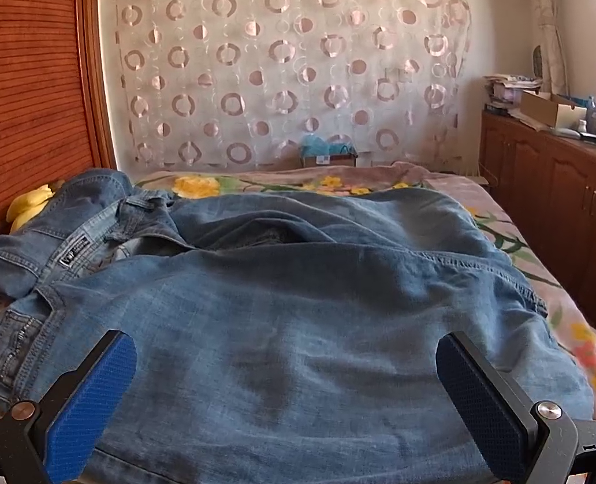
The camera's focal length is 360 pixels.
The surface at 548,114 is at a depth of 1.30 meters.
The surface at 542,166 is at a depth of 1.36 meters.
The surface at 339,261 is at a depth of 0.33 meters.
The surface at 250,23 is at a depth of 1.78 meters.
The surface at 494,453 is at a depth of 0.07 meters.
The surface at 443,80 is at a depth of 1.84 meters.
